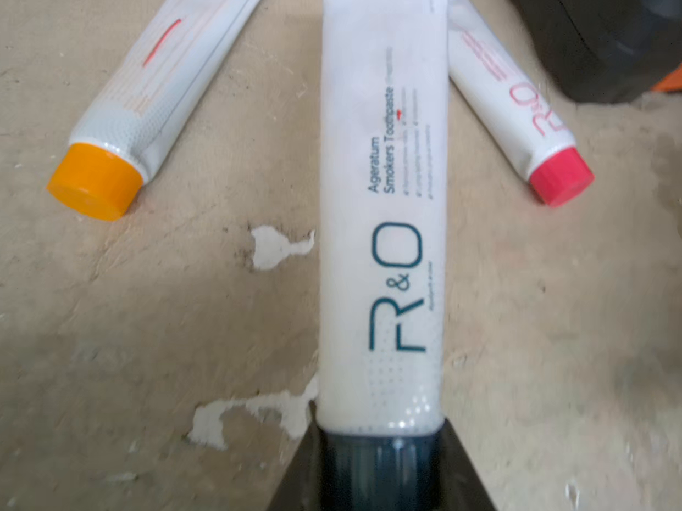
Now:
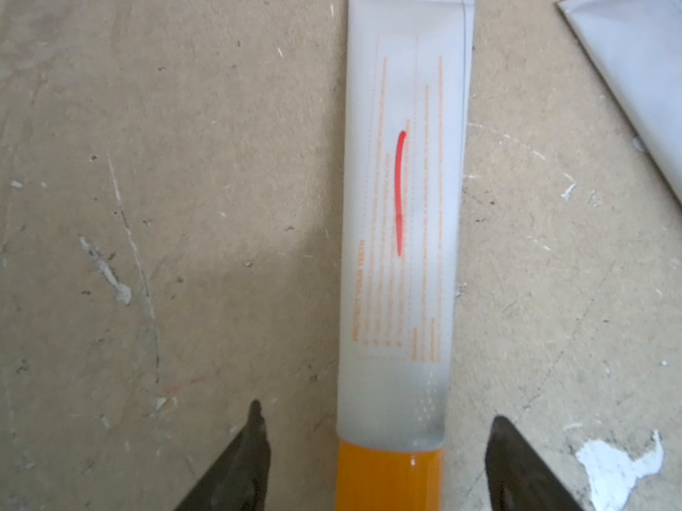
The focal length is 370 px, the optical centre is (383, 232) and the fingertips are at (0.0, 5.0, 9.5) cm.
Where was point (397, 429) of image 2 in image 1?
[101, 136]
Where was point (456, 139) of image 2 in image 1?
[215, 34]
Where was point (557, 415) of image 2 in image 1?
[246, 206]
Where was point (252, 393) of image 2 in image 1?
[39, 149]
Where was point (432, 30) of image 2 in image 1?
out of view
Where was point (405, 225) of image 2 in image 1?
[154, 55]
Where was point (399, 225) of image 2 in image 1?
[151, 55]
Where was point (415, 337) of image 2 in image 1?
[130, 99]
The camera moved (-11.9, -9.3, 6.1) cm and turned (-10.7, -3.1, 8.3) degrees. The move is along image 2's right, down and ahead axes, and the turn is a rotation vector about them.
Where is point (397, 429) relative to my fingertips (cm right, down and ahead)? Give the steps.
In image 1: (101, 136)
Lens distortion: small
Corrected for the turn = (101, 136) rotated by (10.7, 3.1, -8.3) degrees = (101, 106)
Disparity in y = 106 − 429 = -323 px
Pixels from centre = 106 − 232 = -126 px
Depth = (focal length × move down − pixels from centre × move ahead) ÷ disparity = (370 × (-9.3) − (-126) × 6.1) ÷ (-323) = (-3441 − (-768.6)) ÷ (-323) = -2672.4 ÷ (-323) = 8.3 cm
Right of the camera ≈ 0.3 cm
Down from the camera ≈ 4.1 cm
Offset = (right, down, depth) − fingertips = (0.3, 4.1, 8.3) − (0.0, 5.0, 9.5) = (0.3, -0.9, -1.2) cm
Would the fingertips close on that exact spot? maybe
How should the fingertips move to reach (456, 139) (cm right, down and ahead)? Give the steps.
In image 1: (215, 34)
Lens distortion: small
Corrected for the turn = (215, 34) rotated by (10.7, 3.1, -8.3) degrees = (186, -29)
Disparity in x = 186 − 456 = -270 px
Pixels from centre = 186 − 383 = -197 px
Depth = (focal length × move right − pixels from centre × move ahead) ÷ disparity = (370 × (-11.9) − (-197) × 6.1) ÷ (-270) = (-4403 − (-1201.7)) ÷ (-270) = -3201.3 ÷ (-270) = 11.9 cm
Right of the camera ≈ 2.4 cm
Down from the camera ≈ -2.8 cm
Offset = (right, down, depth) − fingertips = (2.4, -2.8, 11.9) − (0.0, 5.0, 9.5) = (2.4, -7.8, 2.4) cm
Would the fingertips close on that exact spot? no
